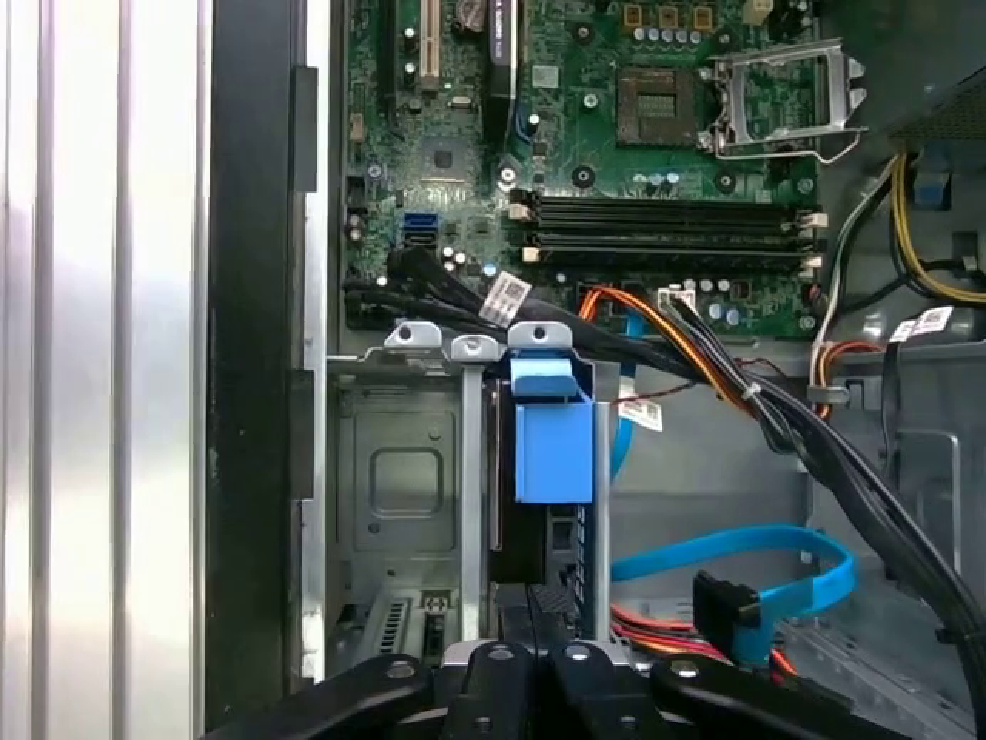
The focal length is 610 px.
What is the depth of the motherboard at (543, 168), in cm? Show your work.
Physical span ≈ 24.0 cm
Opposite edges: (348, 168), (815, 168)
Span in pixels = 815 − 348 = 467 px
Distance = focal length × physical span / span in pixels = 610 × 24.0 / 467 = 31.3 cm
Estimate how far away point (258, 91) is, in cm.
14.6
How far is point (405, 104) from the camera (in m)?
0.30
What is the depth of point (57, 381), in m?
0.31
